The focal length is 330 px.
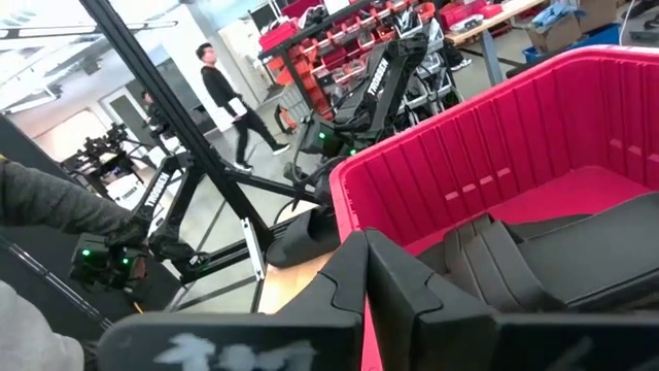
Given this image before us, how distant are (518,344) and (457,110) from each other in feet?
1.782

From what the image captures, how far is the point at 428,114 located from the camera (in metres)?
2.367

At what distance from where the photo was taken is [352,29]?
2136 mm

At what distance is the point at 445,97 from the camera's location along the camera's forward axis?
7.598 ft

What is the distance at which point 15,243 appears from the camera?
1925 mm

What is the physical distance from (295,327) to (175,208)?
900 mm

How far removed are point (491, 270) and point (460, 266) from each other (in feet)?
0.154

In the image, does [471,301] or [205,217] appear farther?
[205,217]

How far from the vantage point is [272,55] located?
102.68 inches

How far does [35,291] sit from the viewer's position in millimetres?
1916

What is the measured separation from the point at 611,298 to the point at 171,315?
36.7 cm

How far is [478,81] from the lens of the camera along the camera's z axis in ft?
10.481

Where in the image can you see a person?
(221,94)

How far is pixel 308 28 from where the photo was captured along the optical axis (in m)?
2.157

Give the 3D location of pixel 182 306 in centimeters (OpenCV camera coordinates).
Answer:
(-111.4, 88.8, 248.7)

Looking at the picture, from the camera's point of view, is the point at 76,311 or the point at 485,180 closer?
the point at 485,180

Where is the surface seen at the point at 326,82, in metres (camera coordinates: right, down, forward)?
(-0.029, -0.761, 2.404)

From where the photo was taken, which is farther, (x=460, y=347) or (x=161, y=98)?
(x=161, y=98)
